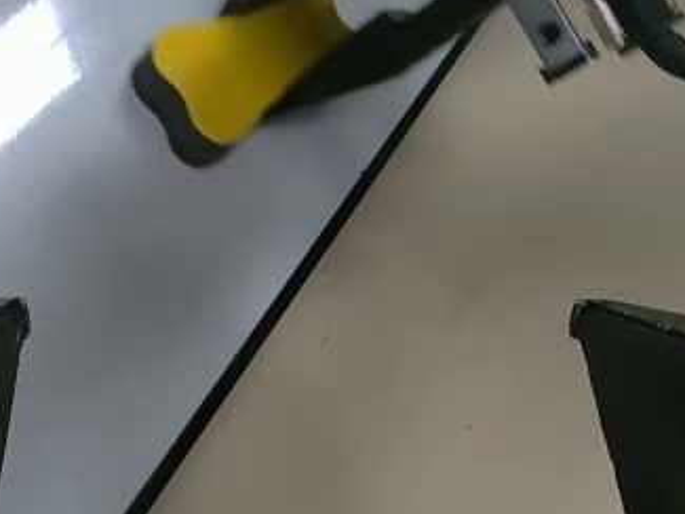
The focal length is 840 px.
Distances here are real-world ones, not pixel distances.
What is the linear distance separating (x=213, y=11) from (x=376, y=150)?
0.067 m

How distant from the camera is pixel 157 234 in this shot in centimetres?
21.7

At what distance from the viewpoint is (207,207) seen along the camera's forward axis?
9.00 inches

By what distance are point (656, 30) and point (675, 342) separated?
0.248ft

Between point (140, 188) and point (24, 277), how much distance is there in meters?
0.041

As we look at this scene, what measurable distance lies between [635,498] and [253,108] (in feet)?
0.521

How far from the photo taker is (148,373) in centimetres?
20.5

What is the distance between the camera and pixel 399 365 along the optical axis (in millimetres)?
245

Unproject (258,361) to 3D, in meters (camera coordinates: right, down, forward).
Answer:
(-0.025, 0.030, 0.241)

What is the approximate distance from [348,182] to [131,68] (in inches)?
2.96

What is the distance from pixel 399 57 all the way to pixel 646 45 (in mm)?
81

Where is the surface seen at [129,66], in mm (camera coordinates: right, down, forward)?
(-59, -53, 225)

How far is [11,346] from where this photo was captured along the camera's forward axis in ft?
0.316

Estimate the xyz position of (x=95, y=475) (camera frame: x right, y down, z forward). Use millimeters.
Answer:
(-58, 51, 190)

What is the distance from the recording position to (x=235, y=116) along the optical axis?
223 millimetres

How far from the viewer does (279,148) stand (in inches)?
9.71

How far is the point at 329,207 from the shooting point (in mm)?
254

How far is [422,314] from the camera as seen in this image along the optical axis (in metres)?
0.256
